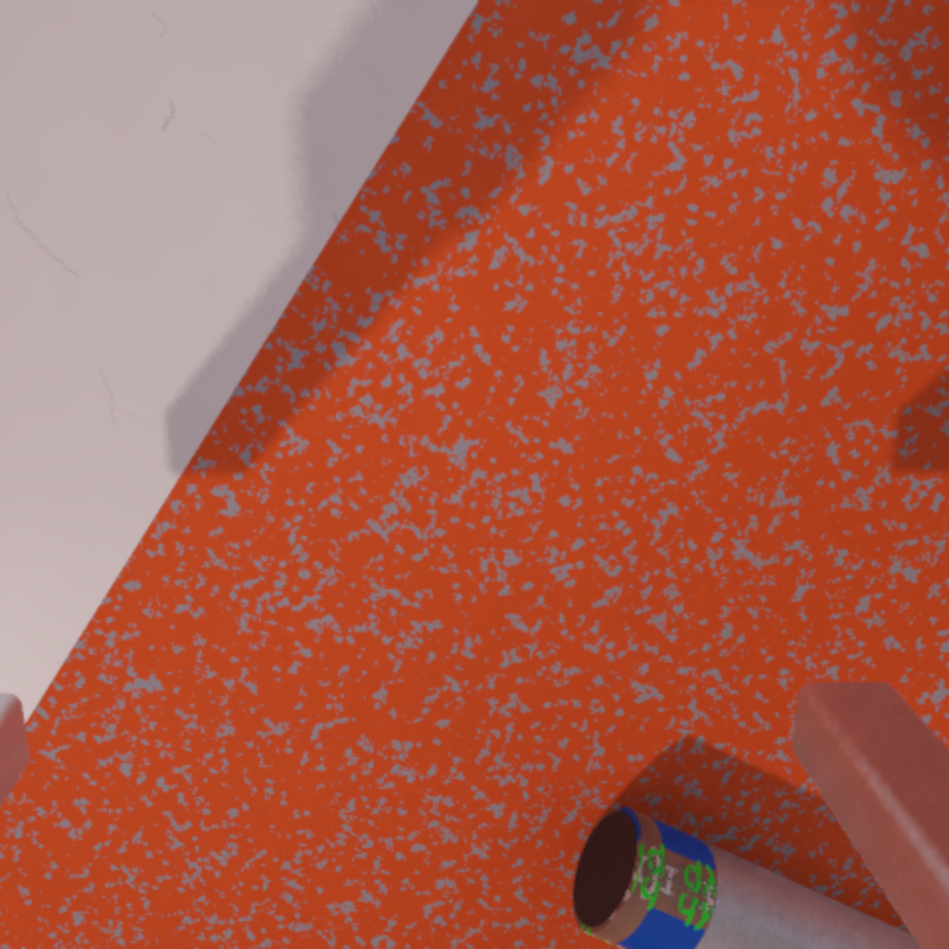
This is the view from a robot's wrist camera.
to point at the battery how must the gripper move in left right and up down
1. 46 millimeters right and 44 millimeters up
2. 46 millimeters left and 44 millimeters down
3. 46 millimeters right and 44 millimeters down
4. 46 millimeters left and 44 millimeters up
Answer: 3
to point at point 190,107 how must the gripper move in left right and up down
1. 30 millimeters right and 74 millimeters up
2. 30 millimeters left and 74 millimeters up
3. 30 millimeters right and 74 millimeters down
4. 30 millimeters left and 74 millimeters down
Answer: 2
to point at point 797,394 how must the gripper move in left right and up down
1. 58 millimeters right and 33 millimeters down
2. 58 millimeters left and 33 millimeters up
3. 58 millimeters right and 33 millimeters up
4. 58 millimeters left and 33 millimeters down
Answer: 3
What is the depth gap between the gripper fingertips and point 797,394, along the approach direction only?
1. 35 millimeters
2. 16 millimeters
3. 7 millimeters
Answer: 1
